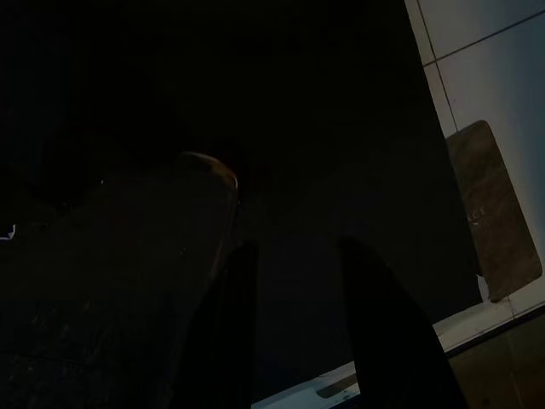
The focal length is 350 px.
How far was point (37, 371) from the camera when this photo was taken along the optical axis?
0.077 meters

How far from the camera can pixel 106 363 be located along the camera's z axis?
0.265 feet
